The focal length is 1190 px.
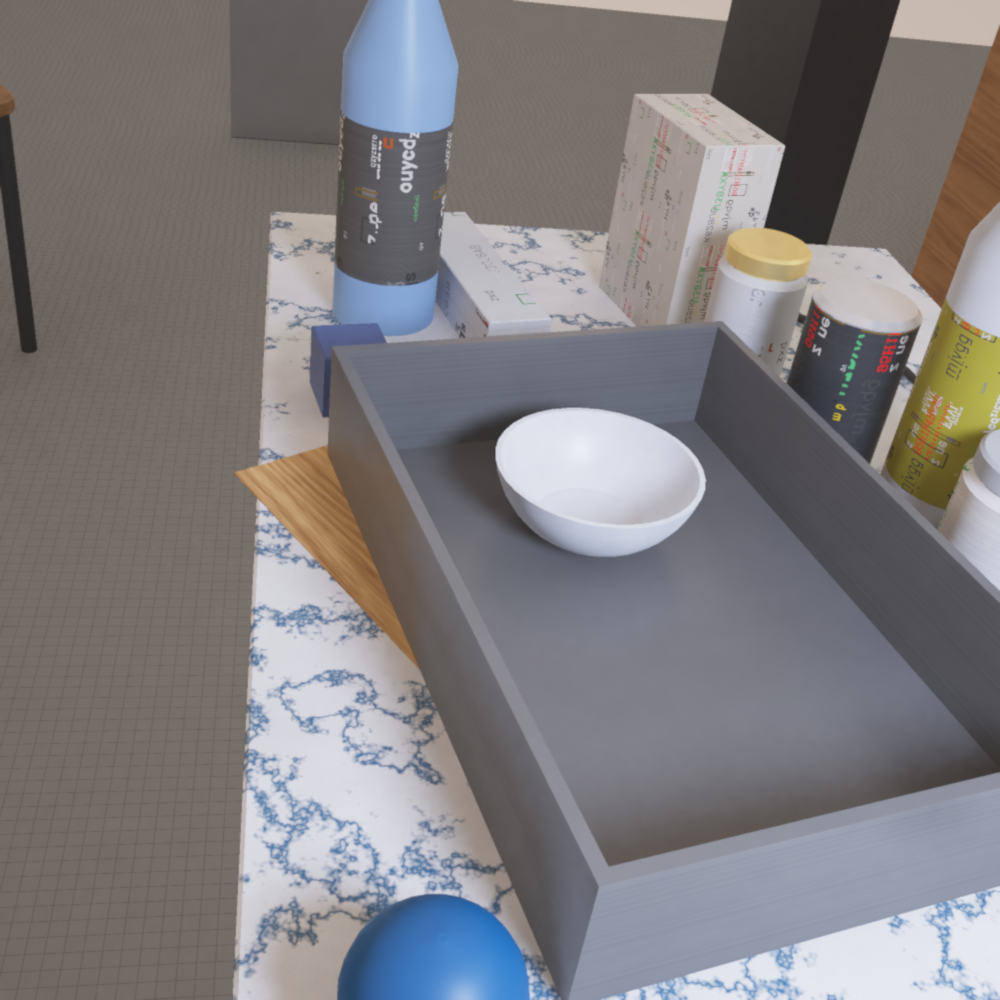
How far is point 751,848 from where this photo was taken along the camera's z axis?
0.426 metres

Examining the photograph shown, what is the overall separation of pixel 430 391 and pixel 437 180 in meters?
0.178

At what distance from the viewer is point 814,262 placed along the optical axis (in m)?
1.072

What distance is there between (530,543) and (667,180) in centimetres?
32.7

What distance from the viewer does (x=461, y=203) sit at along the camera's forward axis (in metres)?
2.981

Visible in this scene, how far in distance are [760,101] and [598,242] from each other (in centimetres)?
82.1

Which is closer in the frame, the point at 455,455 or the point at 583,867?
the point at 583,867

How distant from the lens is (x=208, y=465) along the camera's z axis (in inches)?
76.35

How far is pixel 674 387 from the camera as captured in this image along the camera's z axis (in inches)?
30.95

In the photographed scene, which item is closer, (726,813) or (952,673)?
(726,813)

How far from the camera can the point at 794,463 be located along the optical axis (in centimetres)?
70.6

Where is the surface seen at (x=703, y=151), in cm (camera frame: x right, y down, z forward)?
(13.8, -23.7, 80.6)

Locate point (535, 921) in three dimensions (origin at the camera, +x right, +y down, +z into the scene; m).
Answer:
(0.014, 0.166, 0.468)

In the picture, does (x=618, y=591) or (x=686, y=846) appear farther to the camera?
(x=618, y=591)

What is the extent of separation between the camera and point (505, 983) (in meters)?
0.392

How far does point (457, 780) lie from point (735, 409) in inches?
13.31

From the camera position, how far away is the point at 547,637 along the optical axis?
2.008ft
